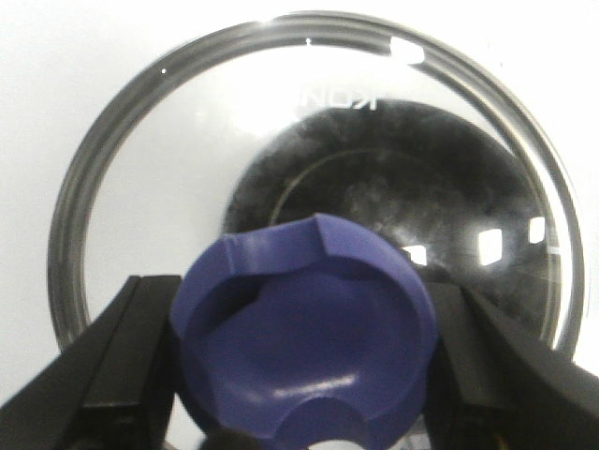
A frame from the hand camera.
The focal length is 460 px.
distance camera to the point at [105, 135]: 16.6 cm
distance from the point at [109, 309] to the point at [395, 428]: 6.3 cm
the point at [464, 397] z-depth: 8.1 cm
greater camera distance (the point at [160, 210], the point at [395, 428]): the point at [160, 210]
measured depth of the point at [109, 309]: 9.6 cm
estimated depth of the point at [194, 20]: 33.2 cm
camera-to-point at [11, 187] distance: 34.4 cm
